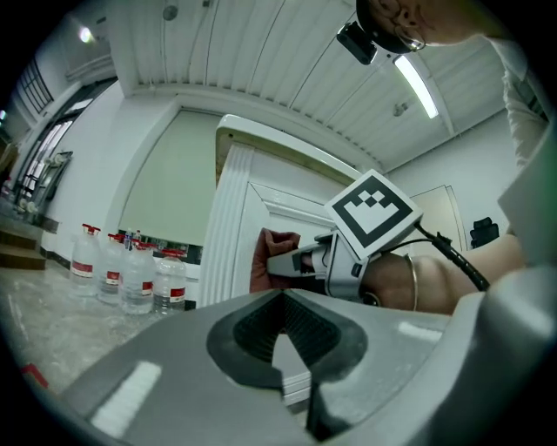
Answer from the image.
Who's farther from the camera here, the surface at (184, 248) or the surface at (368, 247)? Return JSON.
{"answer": "surface at (184, 248)"}
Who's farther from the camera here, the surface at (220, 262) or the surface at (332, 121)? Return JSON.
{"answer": "surface at (332, 121)"}
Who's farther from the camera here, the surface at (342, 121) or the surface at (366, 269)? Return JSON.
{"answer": "surface at (342, 121)"}
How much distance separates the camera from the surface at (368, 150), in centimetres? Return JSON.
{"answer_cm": 231.8}
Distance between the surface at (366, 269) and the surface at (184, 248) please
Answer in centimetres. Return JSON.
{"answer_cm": 147.4}
